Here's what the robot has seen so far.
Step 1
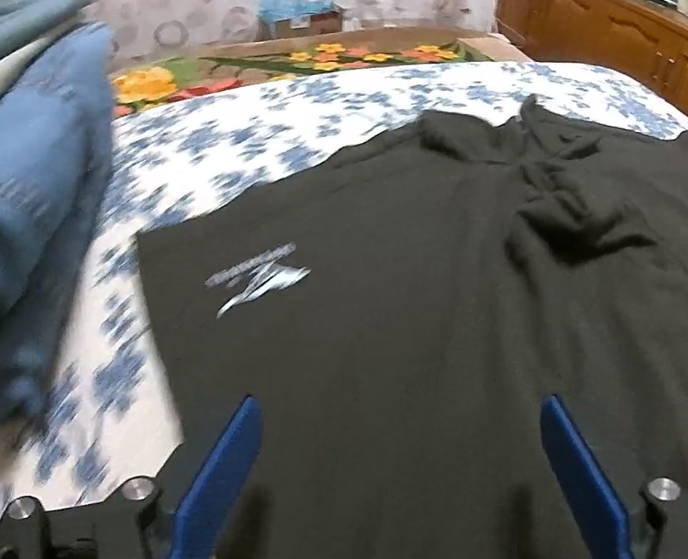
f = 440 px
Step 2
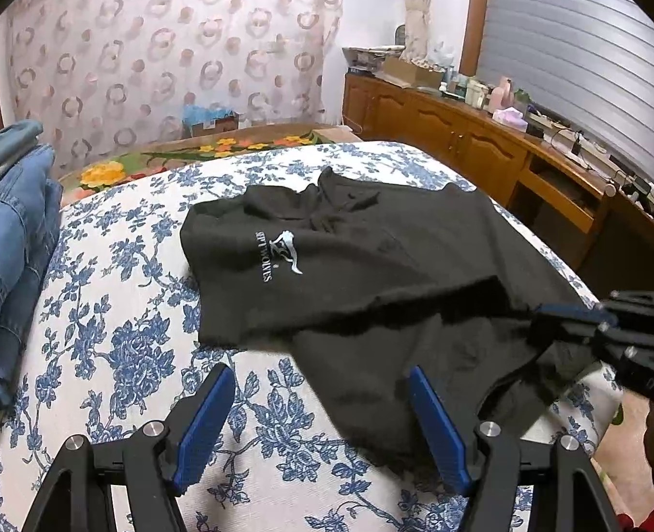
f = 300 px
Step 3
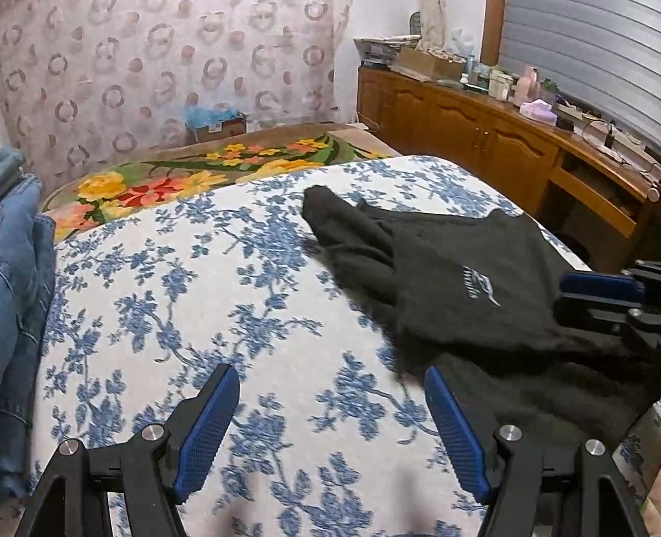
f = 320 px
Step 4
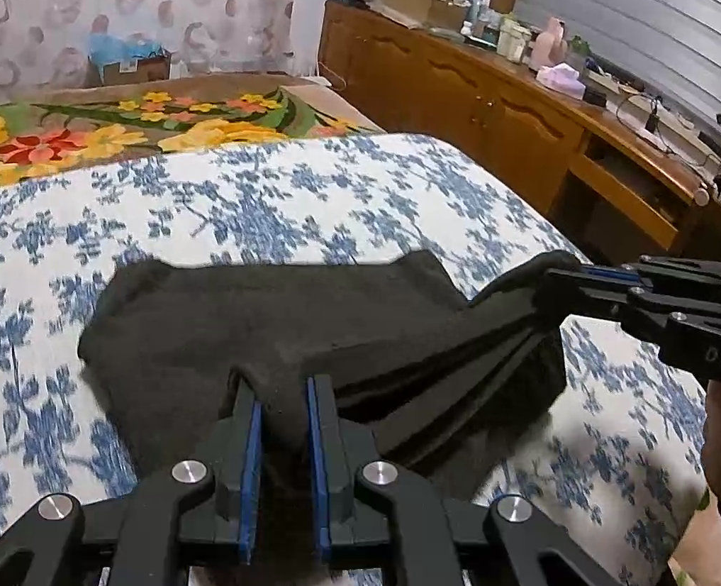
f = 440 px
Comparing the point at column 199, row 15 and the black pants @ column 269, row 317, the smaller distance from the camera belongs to the black pants @ column 269, row 317.
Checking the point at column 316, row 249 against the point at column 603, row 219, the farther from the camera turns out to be the point at column 603, row 219.
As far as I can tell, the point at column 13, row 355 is 0.18 meters from the camera.
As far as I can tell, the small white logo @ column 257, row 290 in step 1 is 0.20 meters from the camera.
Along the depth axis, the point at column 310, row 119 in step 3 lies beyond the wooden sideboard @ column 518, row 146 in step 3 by 0.85 meters.
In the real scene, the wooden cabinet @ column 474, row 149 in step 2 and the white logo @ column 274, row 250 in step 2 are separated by 1.37 meters, point to point.
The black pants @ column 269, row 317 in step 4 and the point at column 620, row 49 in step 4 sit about 1.78 meters from each other.
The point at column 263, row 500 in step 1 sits 0.13 meters from the camera.
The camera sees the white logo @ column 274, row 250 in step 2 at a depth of 0.19 meters.
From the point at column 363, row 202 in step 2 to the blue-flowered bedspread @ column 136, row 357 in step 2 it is 0.22 meters.
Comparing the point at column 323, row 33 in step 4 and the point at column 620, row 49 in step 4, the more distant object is the point at column 323, row 33 in step 4.
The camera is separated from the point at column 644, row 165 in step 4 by 1.01 meters.
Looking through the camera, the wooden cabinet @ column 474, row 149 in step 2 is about 1.21 meters away.
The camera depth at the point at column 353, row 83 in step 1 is 0.35 meters.
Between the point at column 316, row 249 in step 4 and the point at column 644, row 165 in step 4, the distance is 1.14 meters.
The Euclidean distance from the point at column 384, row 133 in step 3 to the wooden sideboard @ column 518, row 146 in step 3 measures 0.99 meters.
